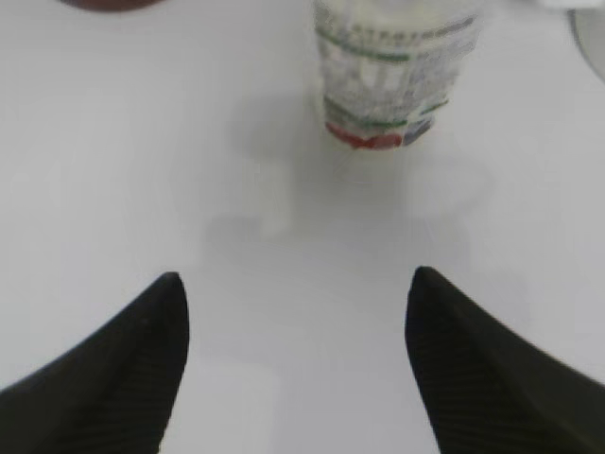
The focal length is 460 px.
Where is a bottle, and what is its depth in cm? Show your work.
Location: (392, 79)
Endpoints: (319, 75), (458, 75)
Size in pixels = 458 - 319 = 139 px
Actual size ~ 3.9 cm
Depth = focal length * actual size / size in pixels = 460 * 3.9 / 139 = 12.9 cm
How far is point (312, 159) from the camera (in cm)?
18.8
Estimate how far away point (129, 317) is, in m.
0.09
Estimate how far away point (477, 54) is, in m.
0.19
